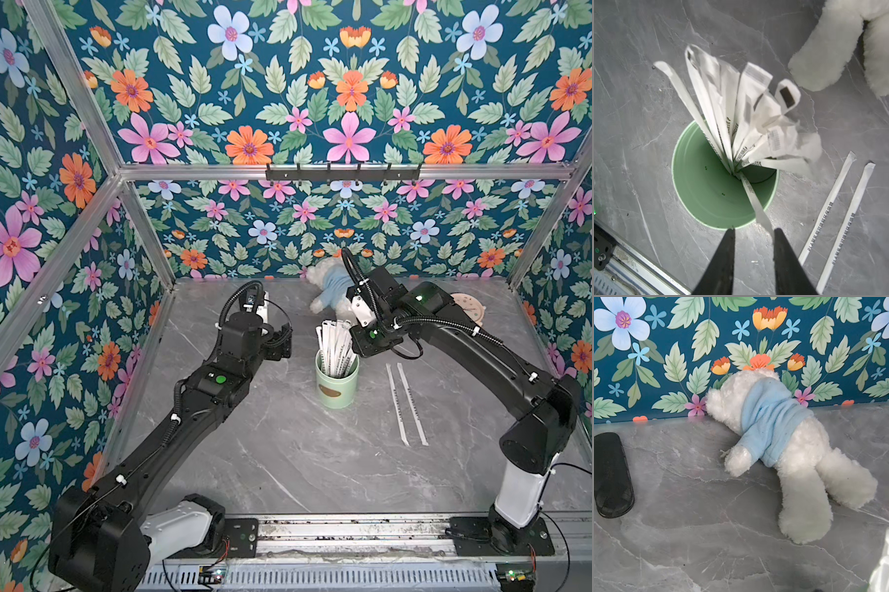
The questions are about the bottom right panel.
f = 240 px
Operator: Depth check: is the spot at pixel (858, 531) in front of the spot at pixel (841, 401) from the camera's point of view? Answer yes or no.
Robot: yes
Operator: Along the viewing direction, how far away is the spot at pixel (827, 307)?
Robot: 46.5 cm
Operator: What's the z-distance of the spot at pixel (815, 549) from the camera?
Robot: 36.8 cm
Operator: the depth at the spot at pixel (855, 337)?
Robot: 52.0 cm
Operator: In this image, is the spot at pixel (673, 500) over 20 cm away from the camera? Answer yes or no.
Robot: yes
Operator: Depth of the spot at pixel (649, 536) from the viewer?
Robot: 33.2 cm
